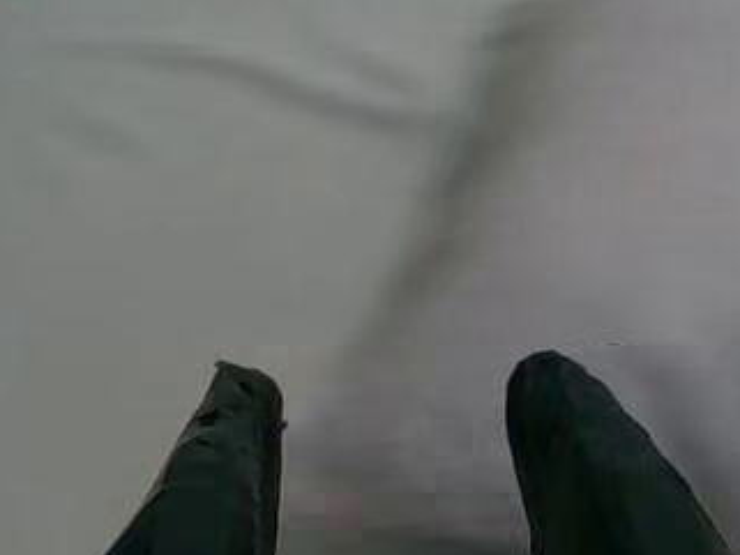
depth to pixel (349,318)	488 millimeters
pixel (229,378)/pixel (556,307) farther from lens	Pixel (556,307)
proximity winner pixel (340,318) vs pixel (660,141)	Pixel (660,141)
